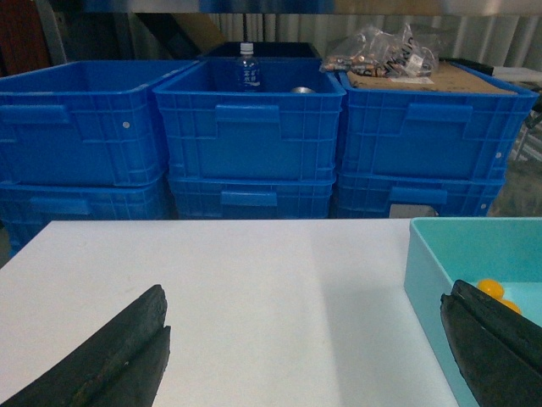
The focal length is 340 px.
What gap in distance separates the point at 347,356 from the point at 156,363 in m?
0.314

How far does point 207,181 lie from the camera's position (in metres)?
0.627

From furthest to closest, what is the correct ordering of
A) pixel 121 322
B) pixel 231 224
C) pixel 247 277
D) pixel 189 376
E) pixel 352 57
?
pixel 352 57, pixel 231 224, pixel 247 277, pixel 189 376, pixel 121 322

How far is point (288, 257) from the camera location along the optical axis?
0.519 m

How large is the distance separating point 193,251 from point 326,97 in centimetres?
32.1

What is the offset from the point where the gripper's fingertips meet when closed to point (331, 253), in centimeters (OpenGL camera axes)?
(7.2, -4.0, -42.7)

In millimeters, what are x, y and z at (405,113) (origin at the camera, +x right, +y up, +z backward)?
(217, 171, -588)

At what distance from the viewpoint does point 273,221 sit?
602 mm

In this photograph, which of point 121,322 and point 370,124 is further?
point 370,124

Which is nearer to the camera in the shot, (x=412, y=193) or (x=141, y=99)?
(x=141, y=99)

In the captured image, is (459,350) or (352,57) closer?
(459,350)

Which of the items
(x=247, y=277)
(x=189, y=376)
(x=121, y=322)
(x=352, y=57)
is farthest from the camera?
(x=352, y=57)

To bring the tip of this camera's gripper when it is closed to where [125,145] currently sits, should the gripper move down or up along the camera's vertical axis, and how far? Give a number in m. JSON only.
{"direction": "up", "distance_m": 0.131}

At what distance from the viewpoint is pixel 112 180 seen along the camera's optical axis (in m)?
0.589

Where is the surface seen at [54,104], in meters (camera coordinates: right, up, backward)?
(-0.344, 0.165, -0.522)

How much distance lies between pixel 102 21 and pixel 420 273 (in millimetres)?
1175

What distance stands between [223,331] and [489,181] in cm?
55.8

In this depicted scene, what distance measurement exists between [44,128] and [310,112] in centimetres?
42.8

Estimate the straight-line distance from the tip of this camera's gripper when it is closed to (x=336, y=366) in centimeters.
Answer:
29.6

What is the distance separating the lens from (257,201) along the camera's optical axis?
633 mm

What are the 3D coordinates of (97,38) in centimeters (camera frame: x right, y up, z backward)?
(-55.6, 53.4, -104.3)

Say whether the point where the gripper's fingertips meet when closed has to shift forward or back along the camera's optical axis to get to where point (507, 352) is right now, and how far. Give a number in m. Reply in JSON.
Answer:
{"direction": "back", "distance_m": 0.023}

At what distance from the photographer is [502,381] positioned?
80mm

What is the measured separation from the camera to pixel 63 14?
904 mm

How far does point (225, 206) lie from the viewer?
0.655m

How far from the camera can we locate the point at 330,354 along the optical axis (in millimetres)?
370

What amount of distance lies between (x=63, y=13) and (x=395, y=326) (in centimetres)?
108.7
